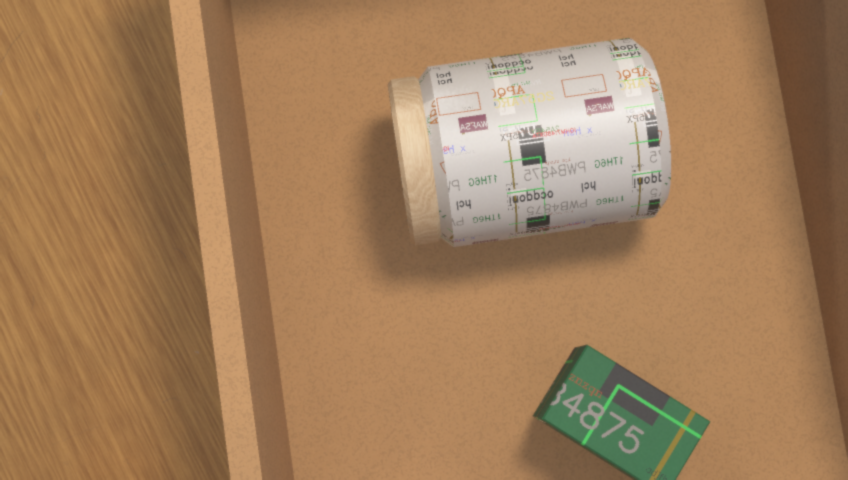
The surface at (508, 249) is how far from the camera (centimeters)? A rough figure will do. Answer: 65
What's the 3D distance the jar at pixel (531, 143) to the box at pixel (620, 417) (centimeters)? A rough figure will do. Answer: 13
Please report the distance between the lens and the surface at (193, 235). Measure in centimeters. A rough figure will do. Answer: 66
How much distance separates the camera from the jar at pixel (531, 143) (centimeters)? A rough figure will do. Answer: 57
